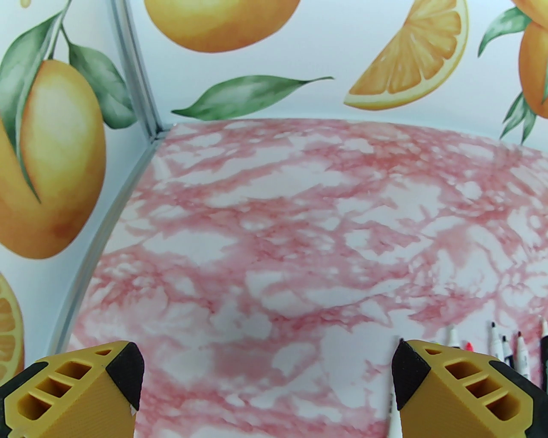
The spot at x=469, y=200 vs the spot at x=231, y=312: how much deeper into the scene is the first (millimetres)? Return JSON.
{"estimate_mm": 65}
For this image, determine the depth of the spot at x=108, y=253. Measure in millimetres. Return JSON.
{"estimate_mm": 321}
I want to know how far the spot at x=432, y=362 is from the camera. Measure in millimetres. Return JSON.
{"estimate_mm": 70}
